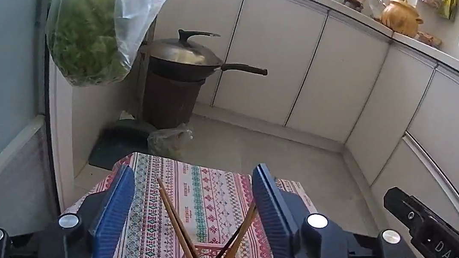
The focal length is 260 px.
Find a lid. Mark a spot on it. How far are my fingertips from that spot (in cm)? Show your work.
Where the fingertips would meet: at (194, 174), depth ~ 13.1 cm
Lid: at (179, 50), depth ~ 96.9 cm
Ahead = object depth - fingertip depth = 96.9 - 13.1 = 83.8 cm
Right of the fingertips ~ -5.9 cm
Down from the fingertips ~ -24.1 cm
Distance = sqrt(ahead**2 + right**2 + down**2) = sqrt(83.8**2 + (-5.9)**2 + (-24.1)**2) = 87.4 cm
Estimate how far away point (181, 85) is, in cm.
101.0
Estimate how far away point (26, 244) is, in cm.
6.4
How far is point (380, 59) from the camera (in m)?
1.108
